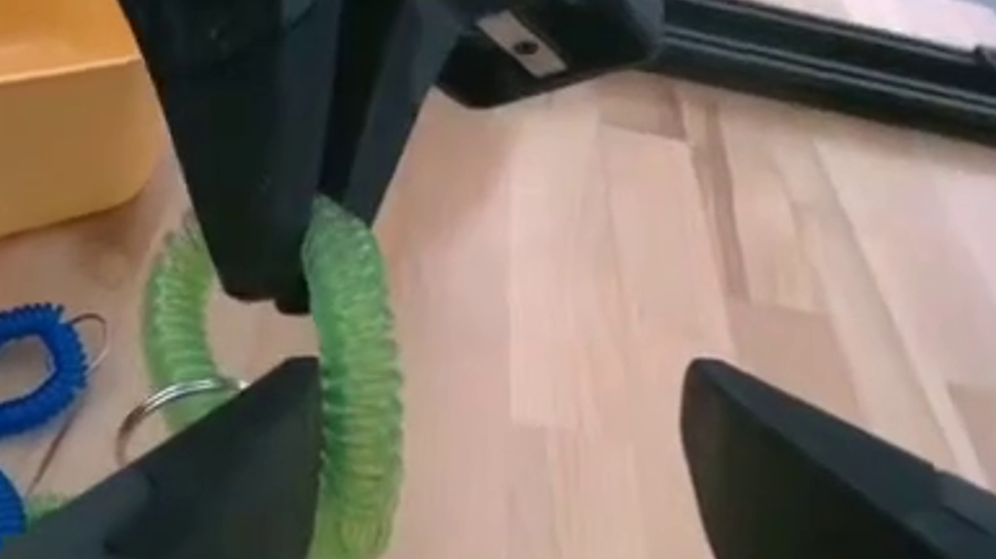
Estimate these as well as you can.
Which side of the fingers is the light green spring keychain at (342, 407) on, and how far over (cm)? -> 2.0 centimeters left
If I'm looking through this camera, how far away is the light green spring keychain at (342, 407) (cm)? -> 11.0 centimeters
